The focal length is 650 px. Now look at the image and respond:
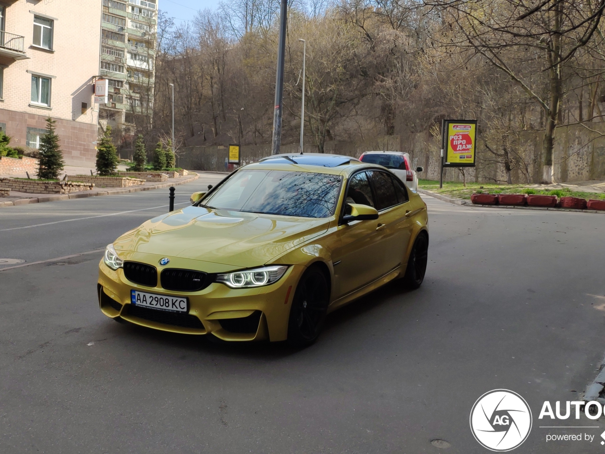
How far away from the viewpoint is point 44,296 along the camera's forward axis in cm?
698

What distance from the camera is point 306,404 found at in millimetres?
4340

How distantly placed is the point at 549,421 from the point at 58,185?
20.3 m

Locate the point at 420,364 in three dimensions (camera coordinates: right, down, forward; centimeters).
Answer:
(95, 111, 540)

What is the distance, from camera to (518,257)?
1099 centimetres

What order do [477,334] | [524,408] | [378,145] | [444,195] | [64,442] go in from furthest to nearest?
[378,145] > [444,195] > [477,334] > [524,408] > [64,442]

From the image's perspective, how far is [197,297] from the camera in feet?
16.4

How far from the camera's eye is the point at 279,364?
5113 millimetres

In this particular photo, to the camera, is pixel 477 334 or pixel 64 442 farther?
pixel 477 334

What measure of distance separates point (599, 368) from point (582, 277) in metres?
4.26

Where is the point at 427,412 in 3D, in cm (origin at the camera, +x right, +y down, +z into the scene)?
(82, 122, 438)

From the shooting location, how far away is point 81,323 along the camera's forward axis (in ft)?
19.5

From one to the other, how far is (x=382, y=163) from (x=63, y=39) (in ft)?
86.1

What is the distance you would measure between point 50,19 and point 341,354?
39268 mm

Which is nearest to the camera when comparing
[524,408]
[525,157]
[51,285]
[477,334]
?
[524,408]

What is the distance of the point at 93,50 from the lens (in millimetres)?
41970

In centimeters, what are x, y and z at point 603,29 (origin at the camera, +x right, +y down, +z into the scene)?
(1306, -863, 2970)

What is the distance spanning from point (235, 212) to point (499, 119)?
30493mm

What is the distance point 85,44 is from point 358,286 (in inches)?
1566

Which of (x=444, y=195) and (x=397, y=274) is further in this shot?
(x=444, y=195)

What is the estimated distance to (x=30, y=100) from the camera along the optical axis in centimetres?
3782

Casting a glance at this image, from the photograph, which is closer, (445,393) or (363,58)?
(445,393)

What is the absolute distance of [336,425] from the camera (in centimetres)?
405
